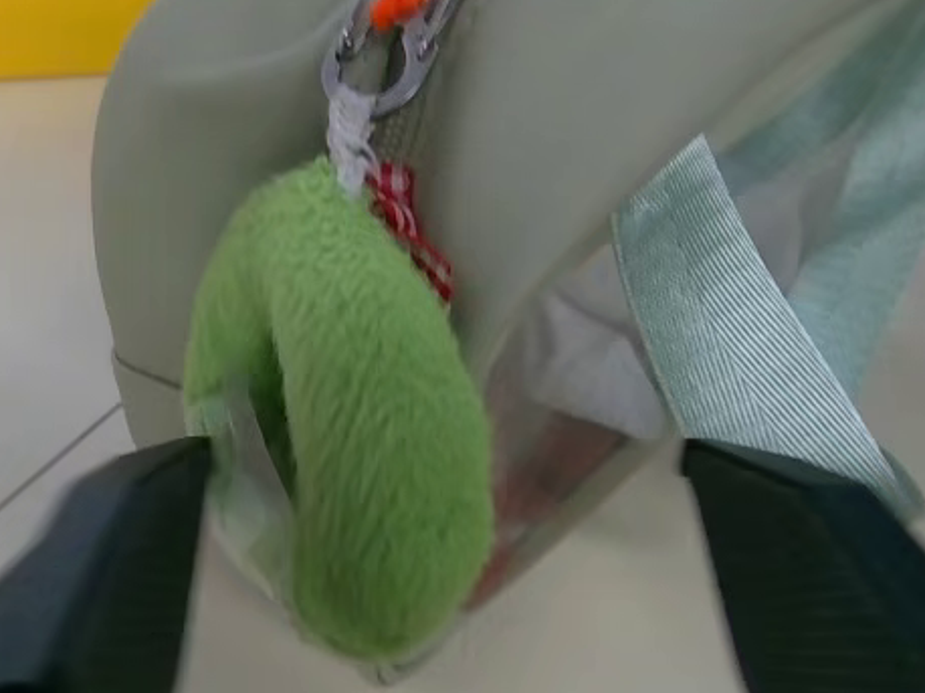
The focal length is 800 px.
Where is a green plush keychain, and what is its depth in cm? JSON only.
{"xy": [318, 316], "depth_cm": 8.7}
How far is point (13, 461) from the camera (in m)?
0.24
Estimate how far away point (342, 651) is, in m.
0.09
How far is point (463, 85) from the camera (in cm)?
10.1
